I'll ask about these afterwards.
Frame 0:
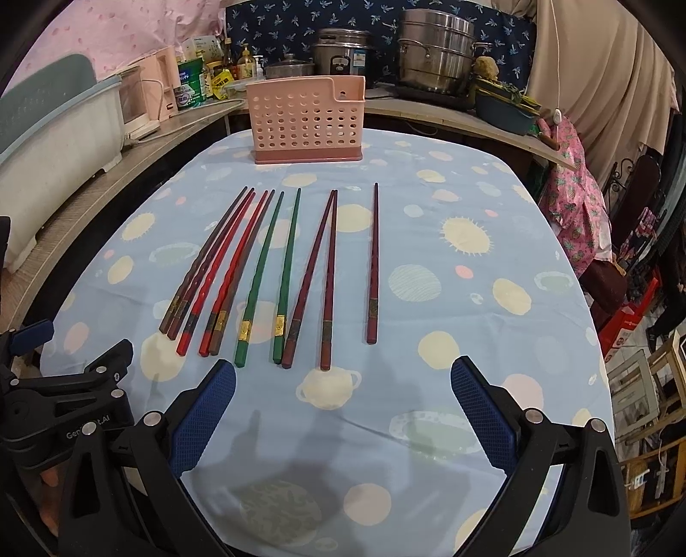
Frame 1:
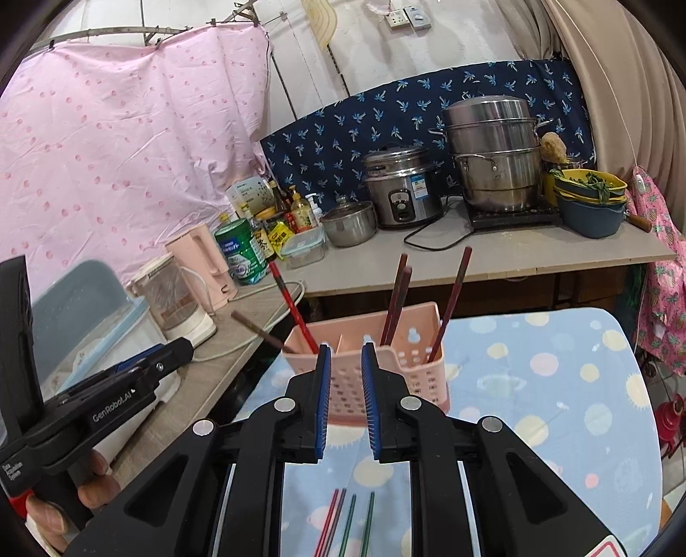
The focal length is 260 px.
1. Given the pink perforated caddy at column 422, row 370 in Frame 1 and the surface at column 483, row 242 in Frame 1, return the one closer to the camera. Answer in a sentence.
The pink perforated caddy at column 422, row 370 in Frame 1 is nearer.
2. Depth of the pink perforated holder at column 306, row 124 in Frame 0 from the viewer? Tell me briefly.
About 35.9 cm.
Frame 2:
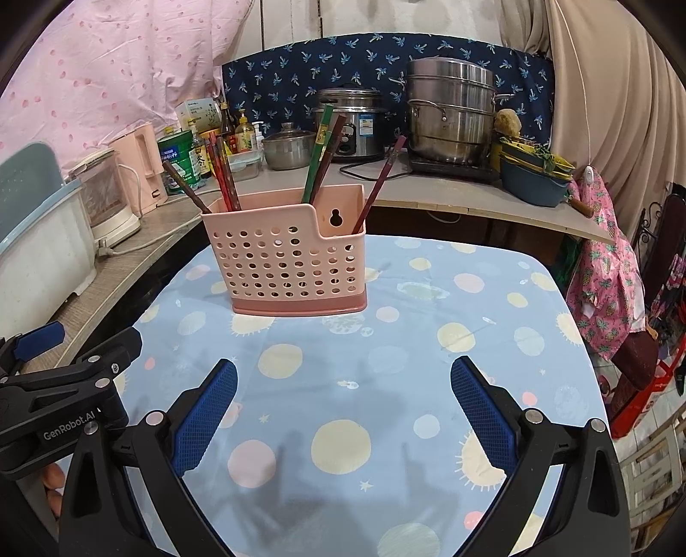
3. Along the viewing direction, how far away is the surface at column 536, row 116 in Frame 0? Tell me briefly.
Estimated at 55.8 cm.
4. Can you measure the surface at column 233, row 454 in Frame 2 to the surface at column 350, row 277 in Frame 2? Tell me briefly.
roughly 23.5 cm
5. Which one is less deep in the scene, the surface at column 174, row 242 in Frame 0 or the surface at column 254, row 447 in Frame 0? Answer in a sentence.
It looks like the surface at column 254, row 447 in Frame 0 is nearer.
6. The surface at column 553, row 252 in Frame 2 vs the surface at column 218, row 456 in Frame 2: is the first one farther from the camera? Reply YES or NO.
YES
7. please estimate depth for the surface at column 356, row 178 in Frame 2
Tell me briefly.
Around 67.7 cm.
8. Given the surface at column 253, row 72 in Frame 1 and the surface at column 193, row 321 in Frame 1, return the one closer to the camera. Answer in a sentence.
Pretty sure it's the surface at column 193, row 321 in Frame 1.
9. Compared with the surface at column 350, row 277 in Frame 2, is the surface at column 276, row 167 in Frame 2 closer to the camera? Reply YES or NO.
NO
